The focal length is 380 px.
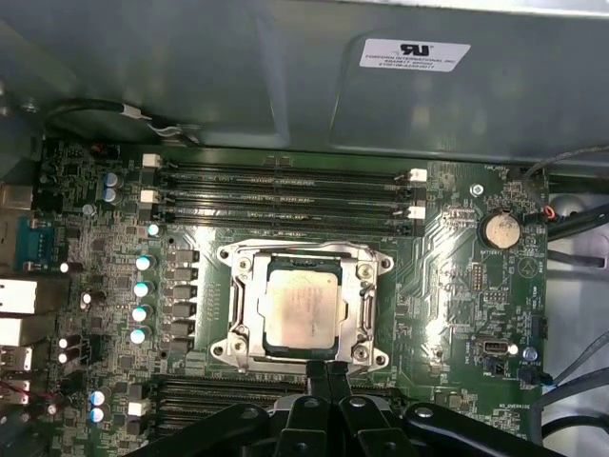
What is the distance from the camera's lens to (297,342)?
211 mm

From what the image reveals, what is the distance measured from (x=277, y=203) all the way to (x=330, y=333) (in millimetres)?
80

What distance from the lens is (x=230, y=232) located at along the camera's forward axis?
221 millimetres

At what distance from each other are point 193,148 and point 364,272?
0.123 metres

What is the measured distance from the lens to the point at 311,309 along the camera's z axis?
21.1cm

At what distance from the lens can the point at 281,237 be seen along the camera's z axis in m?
0.221

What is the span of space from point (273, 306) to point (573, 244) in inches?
7.63

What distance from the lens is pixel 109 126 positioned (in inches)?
7.79

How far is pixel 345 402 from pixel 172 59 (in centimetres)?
12.8

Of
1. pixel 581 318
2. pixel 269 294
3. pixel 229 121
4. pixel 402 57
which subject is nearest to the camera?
pixel 402 57

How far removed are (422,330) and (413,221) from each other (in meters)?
0.066

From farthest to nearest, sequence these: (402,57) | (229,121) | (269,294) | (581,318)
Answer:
(581,318), (269,294), (229,121), (402,57)

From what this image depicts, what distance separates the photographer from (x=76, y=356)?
0.701ft

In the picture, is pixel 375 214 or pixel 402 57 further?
pixel 375 214

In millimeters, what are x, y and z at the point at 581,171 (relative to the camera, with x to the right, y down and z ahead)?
(173, -38, 231)

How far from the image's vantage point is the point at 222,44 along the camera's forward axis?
0.116m

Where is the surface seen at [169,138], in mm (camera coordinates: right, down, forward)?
(-76, -54, 215)

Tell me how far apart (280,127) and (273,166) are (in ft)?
0.112

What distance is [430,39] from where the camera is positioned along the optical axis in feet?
0.341

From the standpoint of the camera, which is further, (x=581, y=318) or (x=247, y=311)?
(x=581, y=318)

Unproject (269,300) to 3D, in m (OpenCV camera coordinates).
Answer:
(-0.018, 0.038, 0.212)

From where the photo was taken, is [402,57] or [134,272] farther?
[134,272]

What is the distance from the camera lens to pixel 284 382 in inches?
8.52
